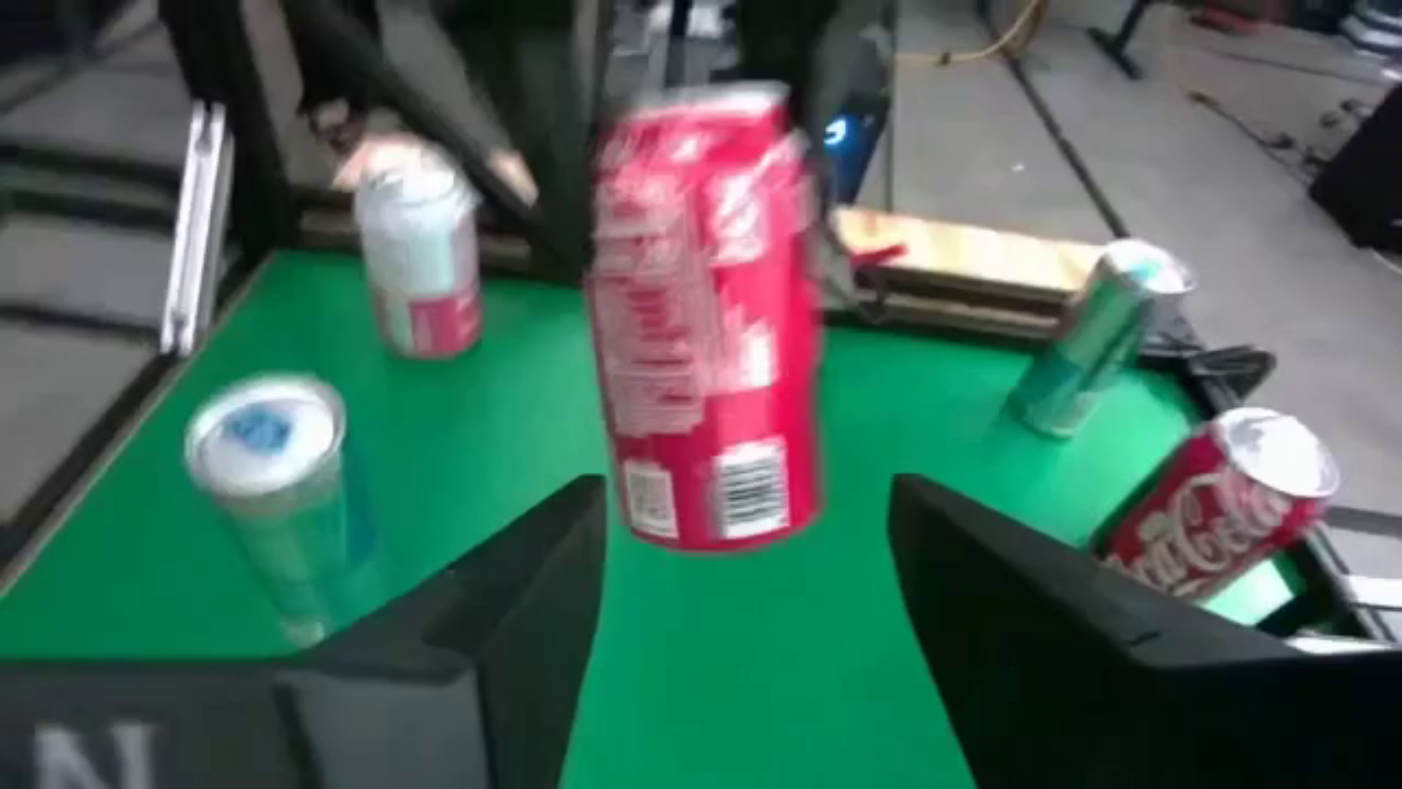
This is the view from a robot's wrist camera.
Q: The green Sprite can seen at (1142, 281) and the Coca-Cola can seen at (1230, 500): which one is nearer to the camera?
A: the Coca-Cola can
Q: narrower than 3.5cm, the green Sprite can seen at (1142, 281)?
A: nope
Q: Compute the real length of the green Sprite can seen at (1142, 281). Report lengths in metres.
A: around 0.140m
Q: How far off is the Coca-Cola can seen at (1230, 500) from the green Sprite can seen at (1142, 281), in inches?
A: around 5.7in
